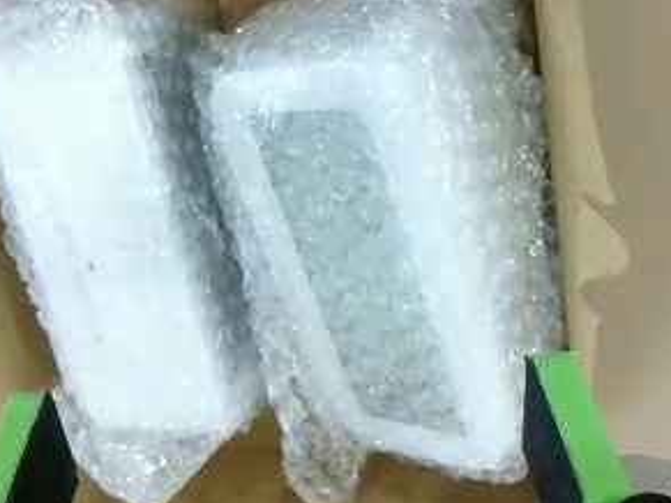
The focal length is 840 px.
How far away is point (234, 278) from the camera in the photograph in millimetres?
250

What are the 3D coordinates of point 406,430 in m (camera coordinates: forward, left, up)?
(0.240, -0.021, -0.052)

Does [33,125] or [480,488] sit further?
[480,488]

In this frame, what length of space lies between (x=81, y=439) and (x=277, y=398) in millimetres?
67

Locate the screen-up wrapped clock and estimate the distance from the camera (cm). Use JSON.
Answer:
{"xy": [379, 241], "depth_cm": 21.0}

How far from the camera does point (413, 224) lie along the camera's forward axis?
0.20m

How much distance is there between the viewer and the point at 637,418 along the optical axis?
0.31 m

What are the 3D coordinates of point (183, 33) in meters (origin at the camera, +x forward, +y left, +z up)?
(0.239, 0.045, 0.064)

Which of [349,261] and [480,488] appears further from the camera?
[480,488]

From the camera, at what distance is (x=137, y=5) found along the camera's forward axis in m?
0.22

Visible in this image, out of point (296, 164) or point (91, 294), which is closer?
point (296, 164)

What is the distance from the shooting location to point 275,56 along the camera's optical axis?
201 millimetres

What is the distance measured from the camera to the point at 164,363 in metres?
0.24

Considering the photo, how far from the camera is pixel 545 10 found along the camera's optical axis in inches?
7.07

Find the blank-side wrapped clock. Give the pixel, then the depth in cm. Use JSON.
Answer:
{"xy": [102, 241], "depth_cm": 22.9}

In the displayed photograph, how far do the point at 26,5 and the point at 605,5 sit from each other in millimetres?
173

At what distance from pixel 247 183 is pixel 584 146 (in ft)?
0.29

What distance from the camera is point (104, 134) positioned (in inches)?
8.53

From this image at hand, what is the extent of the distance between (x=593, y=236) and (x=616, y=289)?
10.1 centimetres
